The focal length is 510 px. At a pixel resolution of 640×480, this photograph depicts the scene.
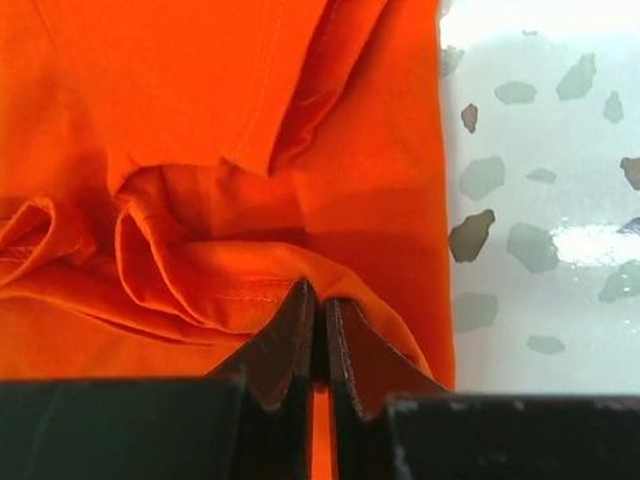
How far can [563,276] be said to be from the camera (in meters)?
0.163

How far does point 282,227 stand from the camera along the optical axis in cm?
17.6

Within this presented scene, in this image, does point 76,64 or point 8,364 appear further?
point 8,364

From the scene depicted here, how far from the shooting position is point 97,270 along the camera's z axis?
0.606 ft

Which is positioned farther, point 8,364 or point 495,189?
point 8,364

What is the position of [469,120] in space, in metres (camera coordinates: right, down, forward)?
(0.047, -0.037, 0.157)

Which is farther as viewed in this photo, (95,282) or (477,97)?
(95,282)

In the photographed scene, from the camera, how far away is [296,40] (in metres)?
0.146

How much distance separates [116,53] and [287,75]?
6.5 cm

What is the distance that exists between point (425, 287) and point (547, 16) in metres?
0.090

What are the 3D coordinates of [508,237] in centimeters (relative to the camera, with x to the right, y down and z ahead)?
(6.1, -0.1, 16.4)

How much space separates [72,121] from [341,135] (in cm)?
10.1

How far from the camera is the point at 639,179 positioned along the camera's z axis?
14.8 cm

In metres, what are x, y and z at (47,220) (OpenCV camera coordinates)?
(-0.099, -0.007, 0.183)

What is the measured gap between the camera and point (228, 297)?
0.528ft

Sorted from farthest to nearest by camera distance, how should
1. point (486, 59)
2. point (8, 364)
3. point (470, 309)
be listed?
point (8, 364) > point (470, 309) > point (486, 59)

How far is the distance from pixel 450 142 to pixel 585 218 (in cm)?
4.8

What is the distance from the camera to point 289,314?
0.375ft

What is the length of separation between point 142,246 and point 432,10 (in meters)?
0.120

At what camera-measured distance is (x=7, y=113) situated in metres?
0.188

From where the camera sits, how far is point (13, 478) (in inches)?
1.20

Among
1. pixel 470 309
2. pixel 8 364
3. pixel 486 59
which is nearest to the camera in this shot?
pixel 486 59

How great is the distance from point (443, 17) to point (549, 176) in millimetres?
58
